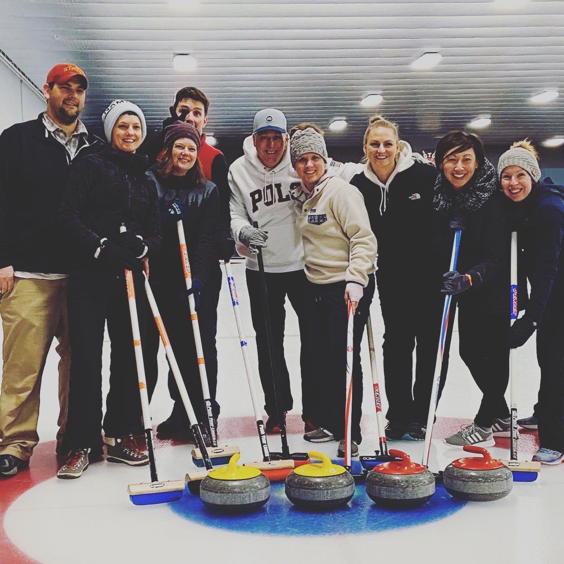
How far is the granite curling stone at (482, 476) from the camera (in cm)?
255.5
